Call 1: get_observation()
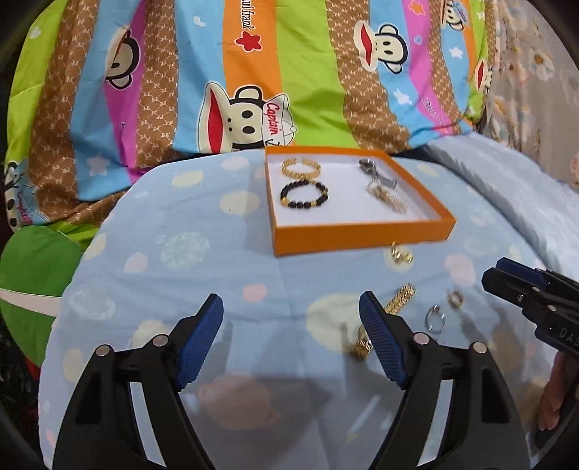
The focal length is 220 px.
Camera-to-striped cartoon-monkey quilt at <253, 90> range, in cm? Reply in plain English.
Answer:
The distance from the camera to the striped cartoon-monkey quilt at <253, 90> is 40.6 cm.
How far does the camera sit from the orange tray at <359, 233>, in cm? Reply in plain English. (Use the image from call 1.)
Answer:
The orange tray at <359, 233> sits 19.3 cm from the camera.
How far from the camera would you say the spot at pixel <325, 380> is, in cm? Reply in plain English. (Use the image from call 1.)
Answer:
Looking through the camera, the spot at pixel <325, 380> is about 11.9 cm away.
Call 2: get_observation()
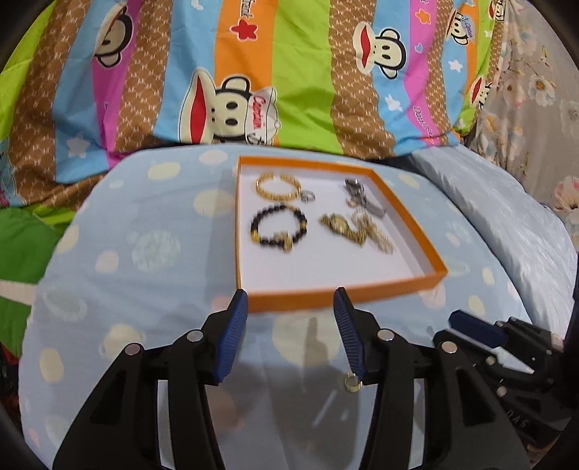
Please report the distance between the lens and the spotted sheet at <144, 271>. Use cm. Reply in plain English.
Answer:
The photo places the spotted sheet at <144, 271> at a depth of 16.7 cm.
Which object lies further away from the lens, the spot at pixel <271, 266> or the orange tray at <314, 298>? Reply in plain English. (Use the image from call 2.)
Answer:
Between the spot at pixel <271, 266> and the orange tray at <314, 298>, the one lying at greater depth is the spot at pixel <271, 266>.
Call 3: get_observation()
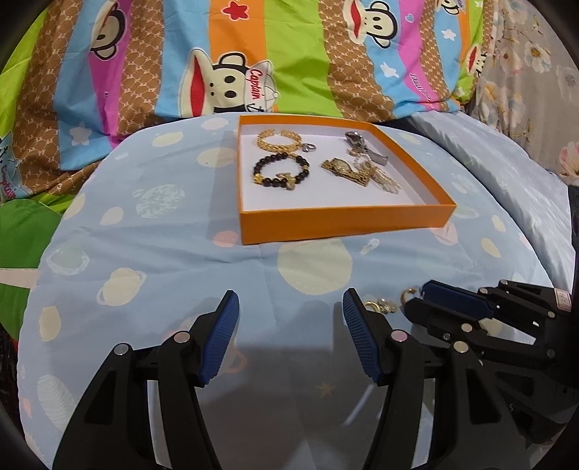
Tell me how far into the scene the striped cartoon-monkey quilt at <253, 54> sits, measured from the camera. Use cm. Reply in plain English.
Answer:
Along the camera's viewing axis, the striped cartoon-monkey quilt at <253, 54> is 36.6 cm out.
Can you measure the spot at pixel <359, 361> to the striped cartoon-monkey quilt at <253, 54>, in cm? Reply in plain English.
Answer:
The 3D distance between the spot at pixel <359, 361> and the striped cartoon-monkey quilt at <253, 54> comes to 54.7 cm.
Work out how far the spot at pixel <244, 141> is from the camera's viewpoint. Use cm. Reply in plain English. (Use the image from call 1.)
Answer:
The camera depth at the spot at pixel <244, 141> is 41.6 cm.
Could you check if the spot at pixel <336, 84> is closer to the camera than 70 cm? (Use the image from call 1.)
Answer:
yep
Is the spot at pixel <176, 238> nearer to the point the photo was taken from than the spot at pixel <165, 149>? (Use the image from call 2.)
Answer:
yep
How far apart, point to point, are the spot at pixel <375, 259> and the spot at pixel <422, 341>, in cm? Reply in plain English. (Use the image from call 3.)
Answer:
Measured in 3D, the distance from the spot at pixel <375, 259> to the spot at pixel <422, 341> is 7.3 cm.
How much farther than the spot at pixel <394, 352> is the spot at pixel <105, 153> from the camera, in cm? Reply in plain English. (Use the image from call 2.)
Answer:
Behind the spot at pixel <394, 352>, at a greater camera distance, sits the spot at pixel <105, 153>, by 29.2 cm.
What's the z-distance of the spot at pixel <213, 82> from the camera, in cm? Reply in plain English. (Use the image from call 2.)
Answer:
The distance from the camera to the spot at pixel <213, 82> is 34.0 cm.
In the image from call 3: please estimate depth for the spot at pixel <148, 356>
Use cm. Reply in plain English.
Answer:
Looking through the camera, the spot at pixel <148, 356> is about 6.6 cm away.
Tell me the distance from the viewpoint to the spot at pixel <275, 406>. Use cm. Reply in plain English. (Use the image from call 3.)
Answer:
Relative to the camera, the spot at pixel <275, 406> sits at a depth of 9.2 cm.
